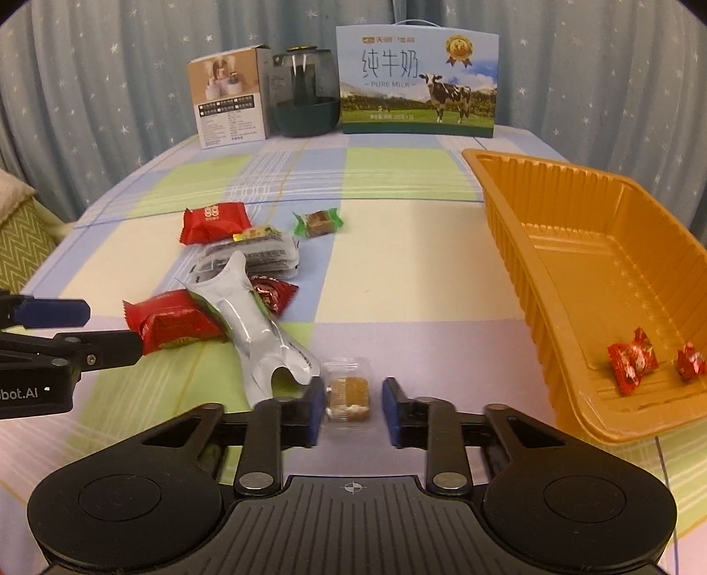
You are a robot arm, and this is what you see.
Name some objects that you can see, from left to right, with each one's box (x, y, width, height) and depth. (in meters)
red snack packet: [123, 289, 101, 66], 0.187 m
red snack packet: [179, 202, 72, 43], 0.281 m
white cardboard box: [187, 46, 85, 103], 0.469 m
clear plastic snack packet: [190, 226, 109, 55], 0.242 m
red snack packet: [250, 276, 49, 40], 0.223 m
glass kettle: [270, 46, 70, 91], 0.485 m
green wrapped candy: [294, 208, 49, 30], 0.283 m
clear plastic snack packet: [322, 358, 49, 70], 0.160 m
orange plastic bin: [463, 150, 244, 294], 0.253 m
red snack packet: [608, 344, 35, 51], 0.149 m

